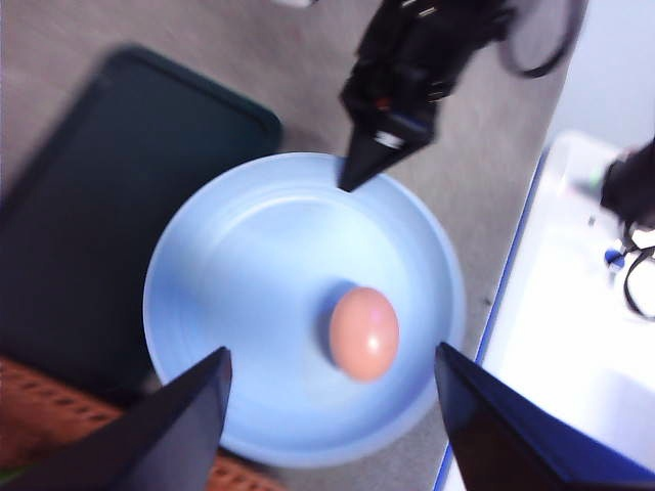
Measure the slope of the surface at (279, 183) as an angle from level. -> 51°
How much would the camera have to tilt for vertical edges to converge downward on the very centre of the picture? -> 20°
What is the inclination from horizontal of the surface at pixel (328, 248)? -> 3°
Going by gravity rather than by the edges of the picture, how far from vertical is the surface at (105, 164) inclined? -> 90°
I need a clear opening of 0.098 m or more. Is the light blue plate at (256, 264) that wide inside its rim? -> yes
